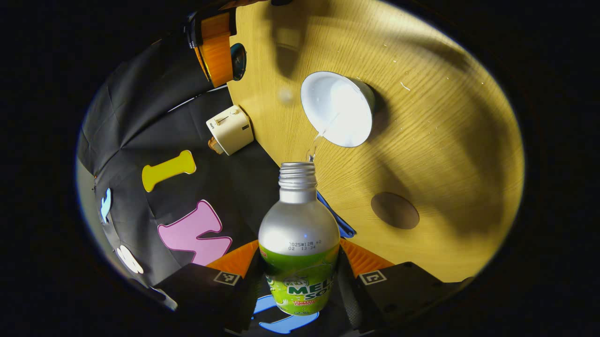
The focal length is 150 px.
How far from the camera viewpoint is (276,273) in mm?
80

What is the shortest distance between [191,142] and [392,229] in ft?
2.50

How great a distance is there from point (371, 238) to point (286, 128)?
1.296 ft

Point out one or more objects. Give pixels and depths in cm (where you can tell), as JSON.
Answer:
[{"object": "water bottle", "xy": [300, 239]}, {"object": "white teacup", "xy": [339, 109]}, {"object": "coaster", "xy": [394, 210], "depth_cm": 20.8}]

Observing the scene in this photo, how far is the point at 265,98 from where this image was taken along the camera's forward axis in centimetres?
30.8

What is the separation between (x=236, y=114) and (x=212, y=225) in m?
0.48

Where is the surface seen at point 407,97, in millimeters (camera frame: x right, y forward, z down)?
(94, 91, -74)

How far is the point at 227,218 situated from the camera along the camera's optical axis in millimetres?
474

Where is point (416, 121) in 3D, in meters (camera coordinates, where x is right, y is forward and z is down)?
(0.107, 0.100, -0.052)

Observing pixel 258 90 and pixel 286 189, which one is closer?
pixel 286 189

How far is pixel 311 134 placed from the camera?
0.27 meters

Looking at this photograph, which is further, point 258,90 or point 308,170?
point 258,90

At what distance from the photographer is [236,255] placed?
87mm

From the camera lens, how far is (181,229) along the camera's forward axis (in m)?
0.39

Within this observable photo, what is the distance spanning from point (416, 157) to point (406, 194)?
74 millimetres

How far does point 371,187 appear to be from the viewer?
0.23m

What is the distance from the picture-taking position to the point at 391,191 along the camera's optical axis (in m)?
0.19

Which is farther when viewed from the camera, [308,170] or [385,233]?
[385,233]
